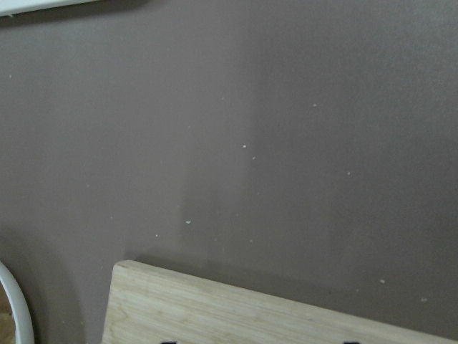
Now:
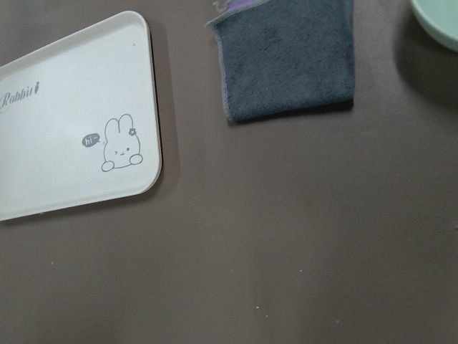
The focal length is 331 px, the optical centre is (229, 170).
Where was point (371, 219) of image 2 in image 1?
[430, 45]
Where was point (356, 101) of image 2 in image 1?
out of view
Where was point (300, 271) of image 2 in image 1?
[312, 105]
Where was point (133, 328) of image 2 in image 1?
[84, 158]
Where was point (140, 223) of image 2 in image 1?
[122, 35]
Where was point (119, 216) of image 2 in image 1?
[99, 25]
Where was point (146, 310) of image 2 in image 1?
[104, 138]
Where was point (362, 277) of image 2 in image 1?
[396, 120]
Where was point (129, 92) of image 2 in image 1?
out of view
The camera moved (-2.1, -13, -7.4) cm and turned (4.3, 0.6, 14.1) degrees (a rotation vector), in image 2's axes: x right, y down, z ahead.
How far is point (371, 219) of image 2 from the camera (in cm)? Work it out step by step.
In image 1: (430, 45)
Lens distortion: small
Corrected for the turn = (430, 45) rotated by (-4.3, -0.6, -14.1) degrees = (387, 30)
Parallax in y = 30 - 219 = -189 px
Pixels from centre = 30 - 170 = -140 px
Depth = (focal length * move down - pixels from centre * move ahead) / parallax = (331 * (-13) - (-140) * (-7.4)) / (-189) = (-4303 - 1036) / (-189) = -5339 / (-189) = 28.2 cm
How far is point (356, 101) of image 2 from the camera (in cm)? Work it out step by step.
In image 1: out of view, so can't triangulate
Estimated depth ≈ 29.8 cm
